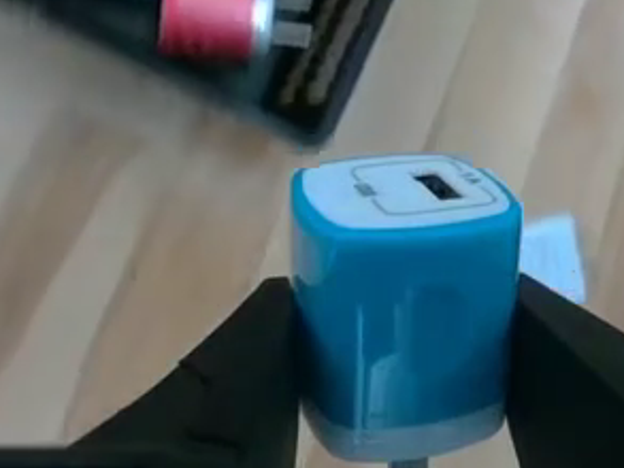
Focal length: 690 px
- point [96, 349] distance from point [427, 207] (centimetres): 17.8
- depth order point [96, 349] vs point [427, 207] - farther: point [96, 349]
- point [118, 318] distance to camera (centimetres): 23.9
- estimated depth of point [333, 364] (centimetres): 9.0
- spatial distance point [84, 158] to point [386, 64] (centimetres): 11.5
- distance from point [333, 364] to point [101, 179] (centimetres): 16.6
